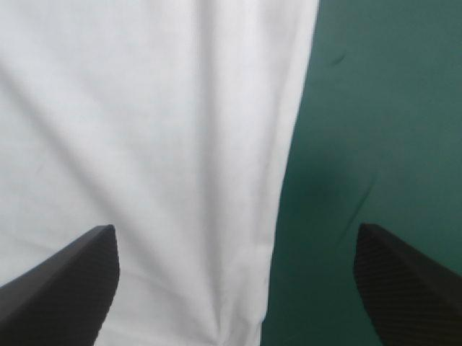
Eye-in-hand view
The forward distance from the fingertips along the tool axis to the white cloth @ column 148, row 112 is 9.3 cm.
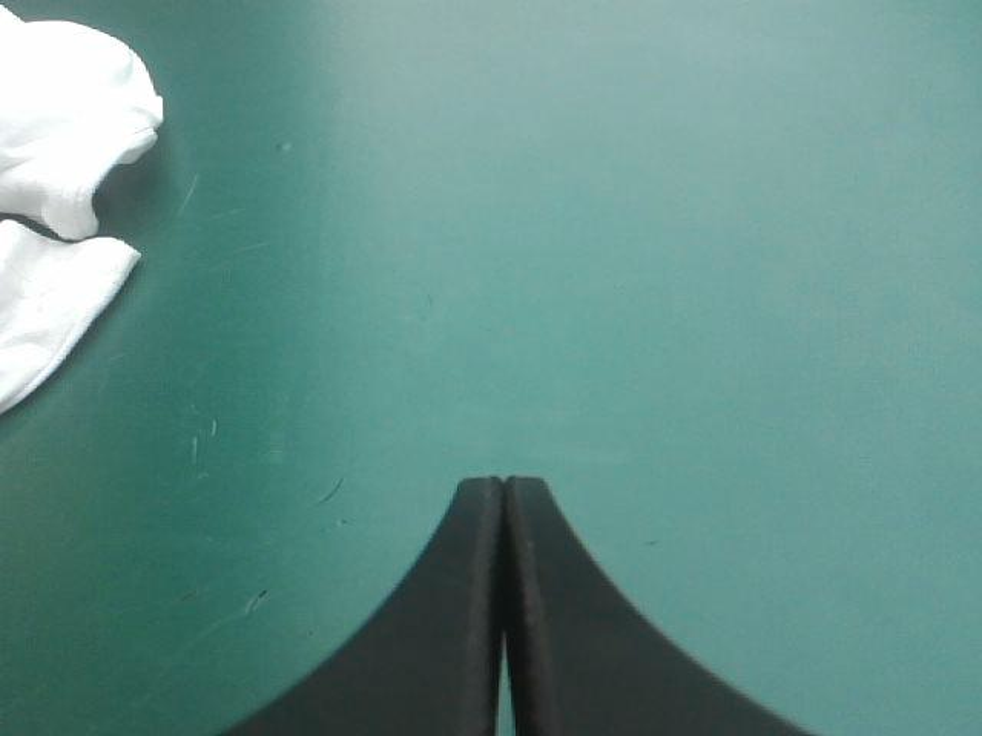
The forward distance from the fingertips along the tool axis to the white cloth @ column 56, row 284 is 14.1 cm.
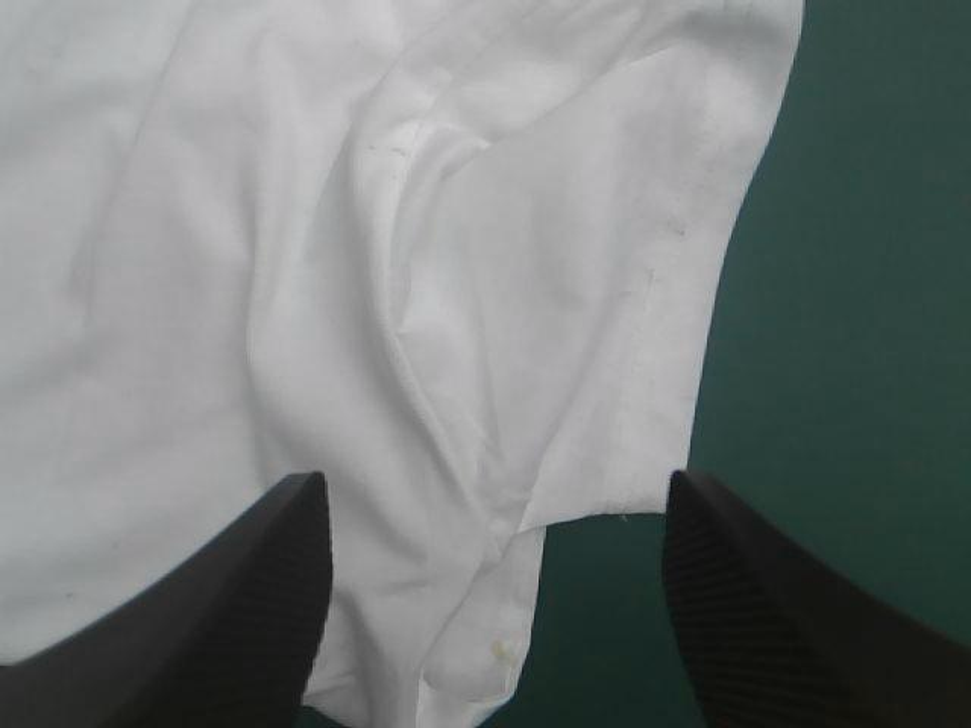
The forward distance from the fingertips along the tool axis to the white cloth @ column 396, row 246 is 10.6 cm.
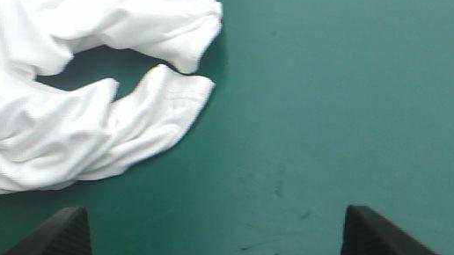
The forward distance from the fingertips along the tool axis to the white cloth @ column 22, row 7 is 23.9 cm.
